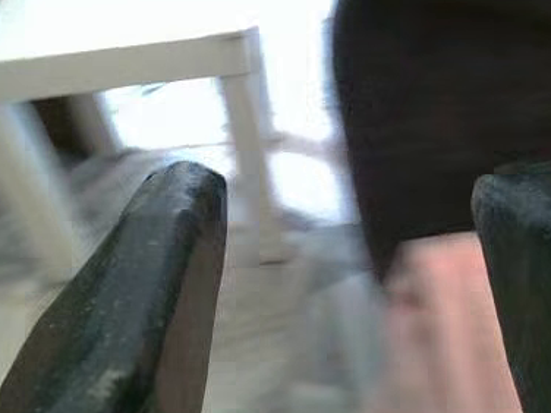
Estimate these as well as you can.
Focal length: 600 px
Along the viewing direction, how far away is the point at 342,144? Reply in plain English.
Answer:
The camera is separated from the point at 342,144 by 40.4 cm.
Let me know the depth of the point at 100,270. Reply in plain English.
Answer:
The estimated depth of the point at 100,270 from the camera is 6.8 cm.
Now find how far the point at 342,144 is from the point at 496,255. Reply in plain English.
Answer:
The Euclidean distance from the point at 496,255 to the point at 342,144 measures 31.8 cm.
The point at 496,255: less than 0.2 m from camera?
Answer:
Yes.
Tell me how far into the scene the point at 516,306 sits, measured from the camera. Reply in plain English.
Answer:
The distance between the lens and the point at 516,306 is 8.3 cm.
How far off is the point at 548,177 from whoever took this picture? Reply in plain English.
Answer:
The point at 548,177 appears at a camera distance of 8.2 cm.
